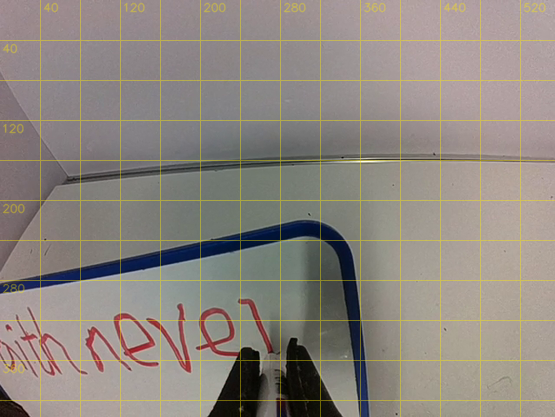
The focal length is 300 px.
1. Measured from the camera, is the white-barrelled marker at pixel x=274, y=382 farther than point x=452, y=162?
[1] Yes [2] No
2
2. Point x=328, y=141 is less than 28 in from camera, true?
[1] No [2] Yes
2
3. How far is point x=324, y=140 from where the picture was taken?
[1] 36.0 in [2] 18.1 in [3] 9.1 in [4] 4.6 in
2
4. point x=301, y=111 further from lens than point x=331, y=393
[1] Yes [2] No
1
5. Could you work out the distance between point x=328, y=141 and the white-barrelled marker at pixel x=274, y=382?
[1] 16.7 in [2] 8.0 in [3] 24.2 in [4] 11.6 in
1
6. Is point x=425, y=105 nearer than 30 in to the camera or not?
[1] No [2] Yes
2
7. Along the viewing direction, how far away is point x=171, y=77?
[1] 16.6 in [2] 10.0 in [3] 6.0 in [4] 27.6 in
1
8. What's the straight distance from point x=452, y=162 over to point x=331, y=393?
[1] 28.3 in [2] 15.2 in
2
